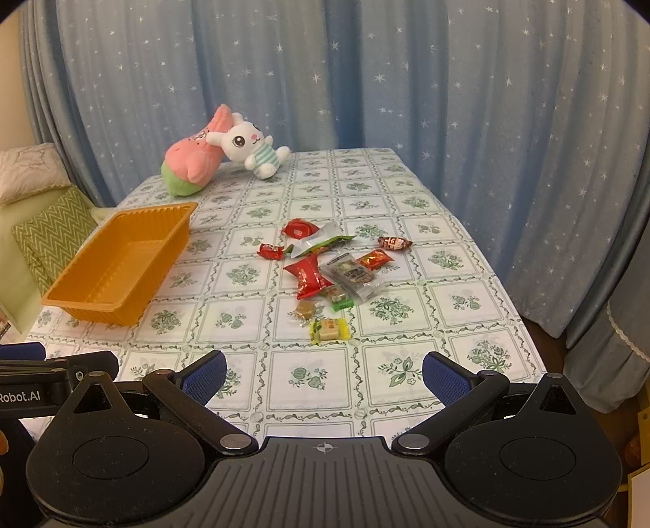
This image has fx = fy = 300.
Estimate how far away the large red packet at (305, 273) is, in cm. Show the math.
Actual size ≈ 5.1 cm
Opposite edges: (299, 260), (316, 294)
Size in pixels = sqrt((316 - 299)^2 + (294 - 260)^2) = 38 px
Distance = focal length * actual size / size in pixels = 300 * 5.1 / 38 = 40.3 cm
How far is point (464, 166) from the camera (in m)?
0.841
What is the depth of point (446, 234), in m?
0.476
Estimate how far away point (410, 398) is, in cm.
27.5
